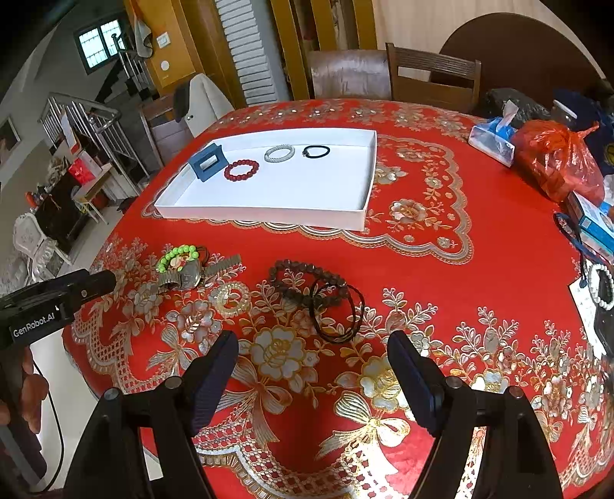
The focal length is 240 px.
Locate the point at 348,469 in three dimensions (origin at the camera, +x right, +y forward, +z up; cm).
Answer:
(3.1, 14.2, -16.0)

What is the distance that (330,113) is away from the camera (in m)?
0.478

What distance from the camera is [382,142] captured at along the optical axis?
0.371 metres

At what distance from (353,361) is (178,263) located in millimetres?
247

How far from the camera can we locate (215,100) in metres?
0.748

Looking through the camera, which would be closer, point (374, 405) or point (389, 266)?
point (374, 405)

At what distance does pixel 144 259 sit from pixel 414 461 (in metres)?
0.425

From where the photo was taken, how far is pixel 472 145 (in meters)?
0.341

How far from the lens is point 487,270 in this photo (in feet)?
0.697

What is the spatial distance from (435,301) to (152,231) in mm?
429

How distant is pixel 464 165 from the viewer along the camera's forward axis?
1.032 feet

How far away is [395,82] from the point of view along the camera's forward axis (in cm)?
64.9

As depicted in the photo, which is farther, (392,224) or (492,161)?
(492,161)

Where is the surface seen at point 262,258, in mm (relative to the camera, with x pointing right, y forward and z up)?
(-54, 268, 16)

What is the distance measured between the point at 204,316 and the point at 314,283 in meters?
0.125

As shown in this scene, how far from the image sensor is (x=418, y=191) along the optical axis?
29.0 cm

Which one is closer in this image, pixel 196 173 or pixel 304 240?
pixel 304 240

